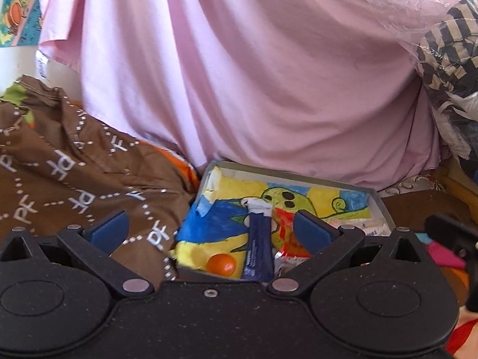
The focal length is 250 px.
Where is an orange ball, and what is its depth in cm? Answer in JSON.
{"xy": [221, 264], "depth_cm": 29.0}
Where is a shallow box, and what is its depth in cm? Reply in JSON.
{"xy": [375, 198], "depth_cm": 43.7}
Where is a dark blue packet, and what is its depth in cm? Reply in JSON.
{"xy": [257, 249], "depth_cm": 32.9}
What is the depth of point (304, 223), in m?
0.125
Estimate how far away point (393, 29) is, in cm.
37.0
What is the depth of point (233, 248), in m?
0.344
